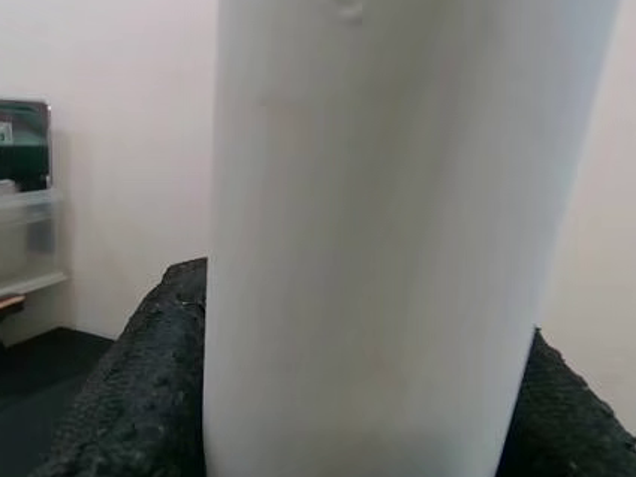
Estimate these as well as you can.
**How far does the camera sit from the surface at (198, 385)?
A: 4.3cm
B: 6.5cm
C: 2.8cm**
B: 6.5cm

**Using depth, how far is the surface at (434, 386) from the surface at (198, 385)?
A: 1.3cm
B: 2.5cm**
B: 2.5cm

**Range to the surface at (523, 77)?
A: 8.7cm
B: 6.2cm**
B: 6.2cm

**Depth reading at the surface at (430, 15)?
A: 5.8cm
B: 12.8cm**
A: 5.8cm

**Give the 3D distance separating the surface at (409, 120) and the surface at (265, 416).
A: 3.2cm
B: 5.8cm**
A: 3.2cm

